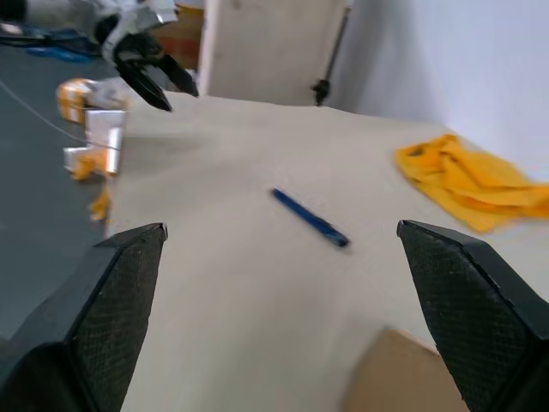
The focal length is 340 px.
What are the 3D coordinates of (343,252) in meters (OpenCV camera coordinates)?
(0.079, 0.052, 0.357)

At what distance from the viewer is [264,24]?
934 millimetres

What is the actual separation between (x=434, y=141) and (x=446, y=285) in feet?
2.131

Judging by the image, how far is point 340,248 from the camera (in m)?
0.362

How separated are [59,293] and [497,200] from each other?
605 millimetres

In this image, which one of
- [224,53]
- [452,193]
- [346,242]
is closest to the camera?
[346,242]

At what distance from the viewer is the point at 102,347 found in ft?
0.206

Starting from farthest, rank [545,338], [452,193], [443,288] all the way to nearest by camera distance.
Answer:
1. [452,193]
2. [443,288]
3. [545,338]

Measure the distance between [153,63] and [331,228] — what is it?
30.0 cm

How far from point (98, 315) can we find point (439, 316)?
0.248ft

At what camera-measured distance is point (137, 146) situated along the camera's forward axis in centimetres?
45.6

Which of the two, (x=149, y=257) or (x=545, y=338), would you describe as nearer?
(x=545, y=338)

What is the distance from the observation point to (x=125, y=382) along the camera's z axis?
0.073m

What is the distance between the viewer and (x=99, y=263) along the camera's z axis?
0.228 ft

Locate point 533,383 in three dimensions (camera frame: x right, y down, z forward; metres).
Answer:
(0.045, 0.031, 0.057)

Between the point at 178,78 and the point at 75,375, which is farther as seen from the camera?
the point at 178,78

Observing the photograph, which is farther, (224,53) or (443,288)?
(224,53)

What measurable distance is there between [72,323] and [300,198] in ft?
1.261

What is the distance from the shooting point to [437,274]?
8.3 centimetres

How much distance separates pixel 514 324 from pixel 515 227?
54.1cm

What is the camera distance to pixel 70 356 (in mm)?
54

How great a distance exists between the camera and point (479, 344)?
0.220 feet

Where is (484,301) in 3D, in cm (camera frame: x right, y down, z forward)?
(4.2, 1.9, 6.6)
